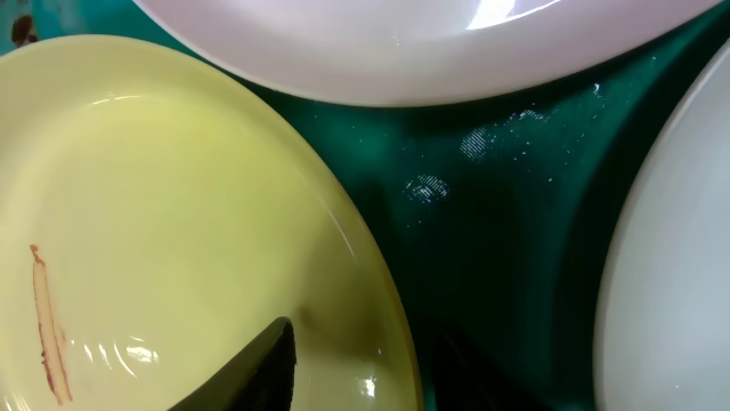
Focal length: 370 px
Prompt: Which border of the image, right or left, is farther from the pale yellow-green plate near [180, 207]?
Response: Right.

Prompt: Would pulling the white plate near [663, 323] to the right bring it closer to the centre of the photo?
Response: No.

